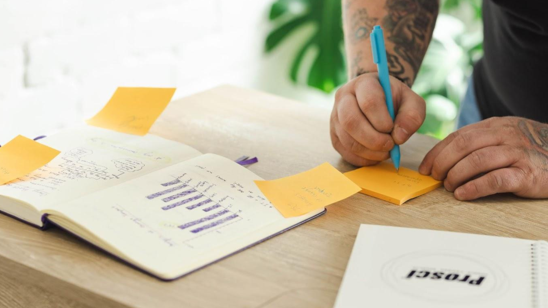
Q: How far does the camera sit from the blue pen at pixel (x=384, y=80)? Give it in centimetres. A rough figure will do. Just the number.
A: 98
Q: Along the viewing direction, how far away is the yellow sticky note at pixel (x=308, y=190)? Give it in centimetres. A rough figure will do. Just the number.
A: 91
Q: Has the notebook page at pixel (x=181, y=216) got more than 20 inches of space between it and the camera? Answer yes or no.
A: yes
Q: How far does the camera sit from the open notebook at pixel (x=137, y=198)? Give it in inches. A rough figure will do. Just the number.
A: 34
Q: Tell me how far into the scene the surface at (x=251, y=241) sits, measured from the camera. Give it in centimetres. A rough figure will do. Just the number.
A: 82
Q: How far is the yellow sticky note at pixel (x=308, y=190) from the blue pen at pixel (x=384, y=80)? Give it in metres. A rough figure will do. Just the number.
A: 0.15
